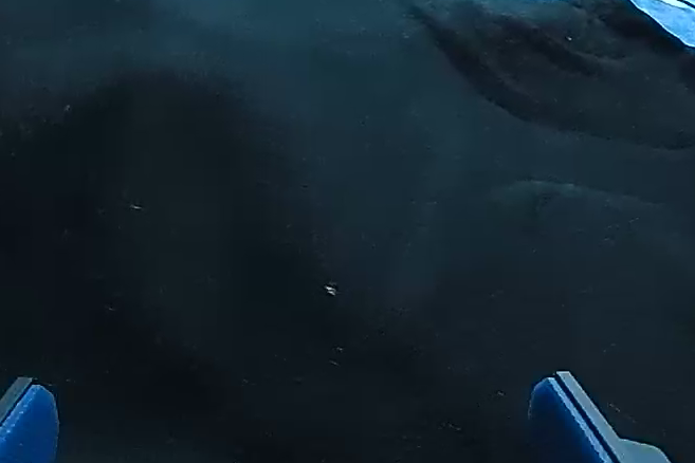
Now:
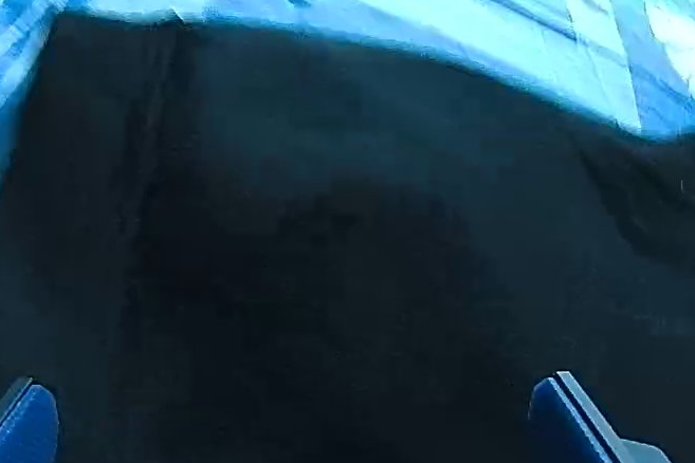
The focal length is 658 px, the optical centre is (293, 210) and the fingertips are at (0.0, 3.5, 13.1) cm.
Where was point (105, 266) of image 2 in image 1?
out of view
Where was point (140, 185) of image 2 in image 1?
out of view
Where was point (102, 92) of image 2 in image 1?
out of view
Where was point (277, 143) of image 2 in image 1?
[61, 59]
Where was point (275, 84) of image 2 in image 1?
[61, 3]
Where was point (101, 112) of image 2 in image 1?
out of view
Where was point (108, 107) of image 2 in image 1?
out of view
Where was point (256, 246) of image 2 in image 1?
[38, 161]
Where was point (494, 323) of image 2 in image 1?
[319, 213]
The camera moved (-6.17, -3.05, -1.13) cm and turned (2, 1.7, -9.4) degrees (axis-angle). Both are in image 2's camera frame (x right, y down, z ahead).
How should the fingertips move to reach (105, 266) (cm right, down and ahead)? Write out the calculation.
Match in image 1: out of view, so can't triangulate
Estimated depth ≈ 15.3 cm
Right of the camera ≈ -4.5 cm
Down from the camera ≈ 1.4 cm
Offset = (right, down, depth) − fingertips = (-4.5, 1.4, 15.3) − (0.0, 3.5, 13.1) = (-4.5, -2.1, 2.2) cm
Would closing now pinch that exact spot? no
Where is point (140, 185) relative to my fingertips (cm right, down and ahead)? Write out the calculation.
Match in image 1: out of view, so can't triangulate
Estimated depth ≈ 16.5 cm
Right of the camera = (x − centre x) × depth ÷ focal length = (140 − 293) × 16.5 ÷ 658 = -3.8 cm
Down from the camera = (y − centre y) × depth ÷ focal length = (185 − 210) × 16.5 ÷ 658 = -0.6 cm
Offset = (right, down, depth) − fingertips = (-3.8, -0.6, 16.5) − (0.0, 3.5, 13.1) = (-3.8, -4.1, 3.4) cm
Would closing now pinch that exact spot? no
